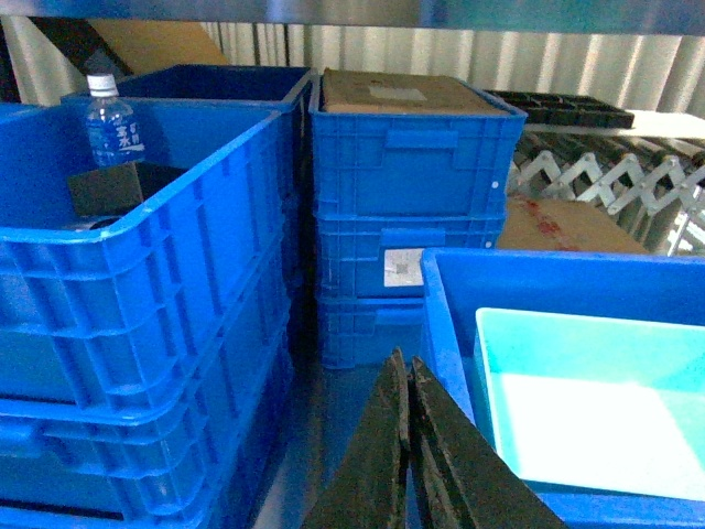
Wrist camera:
[INFO] distance from camera to the bottle at (114, 122) (mm): 572
[INFO] true distance the crates at (408, 165) to the small grey-white label at (404, 266) (mm): 171
[INFO] viewer distance to the small grey-white label at (404, 266) (mm): 751
[INFO] viewer distance to the crates at (408, 165) (mm): 665
[INFO] 3D distance between the spot at pixel (672, 144) and the bottle at (114, 122) (mm): 1401
